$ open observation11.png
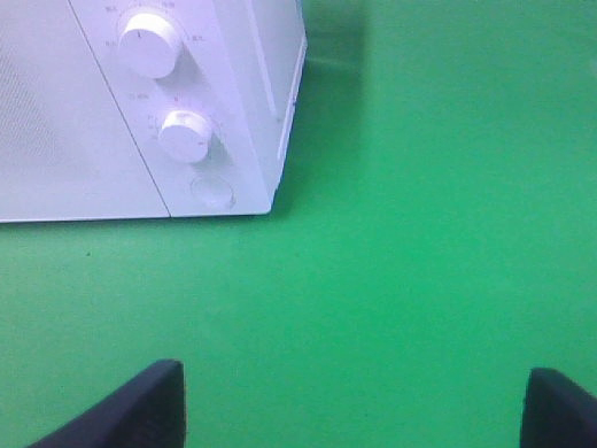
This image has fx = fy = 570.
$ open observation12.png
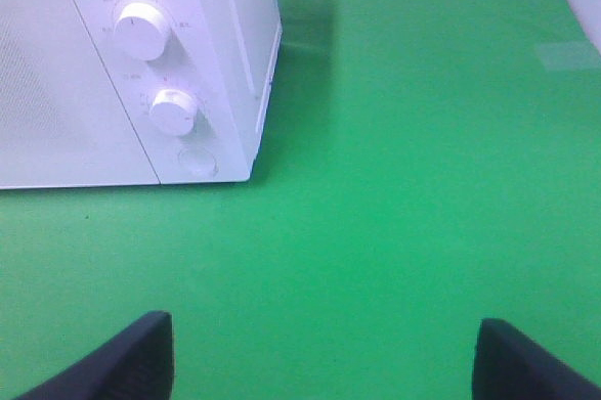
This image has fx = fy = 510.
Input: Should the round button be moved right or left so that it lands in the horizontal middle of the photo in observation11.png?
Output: right
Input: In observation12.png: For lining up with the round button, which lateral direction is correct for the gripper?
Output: left
